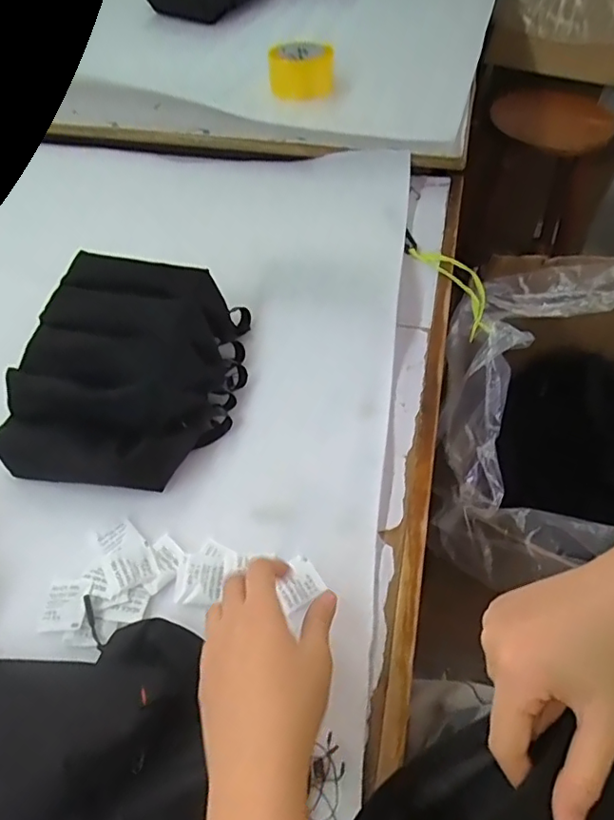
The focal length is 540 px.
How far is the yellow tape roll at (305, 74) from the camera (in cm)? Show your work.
Opposite edges: (268, 70), (334, 70)
Physical size ~ 10.7 cm
Size in pixels = 334 - 268 = 66 px
Depth = focal length * physical size / size in pixels = 540 * 10.7 / 66 = 87.5 cm
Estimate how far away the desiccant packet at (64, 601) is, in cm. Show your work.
Opposite edges: (64, 580), (64, 632)
Physical size ~ 4.2 cm
Size in pixels = 632 - 580 = 52 px
Depth = focal length * physical size / size in pixels = 540 * 4.2 / 52 = 43.6 cm
